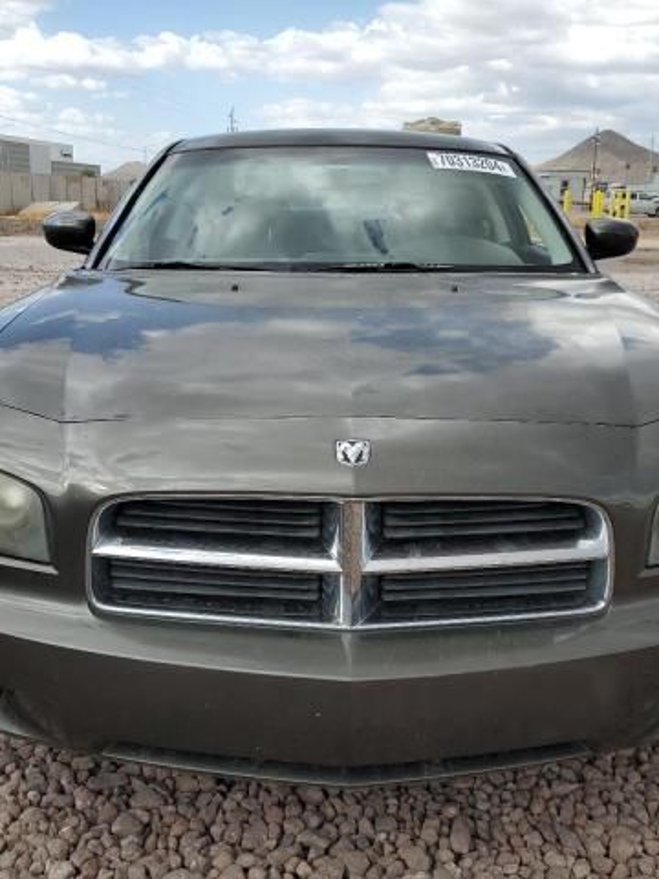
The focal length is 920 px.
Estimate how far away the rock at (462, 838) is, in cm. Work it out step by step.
Edge pixels: (459, 816), (461, 855)
Actual size ≈ 8.4 cm
Apparent size = sqrt((461 - 459)^2 + (855 - 816)^2) = 39 px
Distance from the camera = focal length * actual size / apparent size = 920 * 8.4 / 39 = 198.2 cm
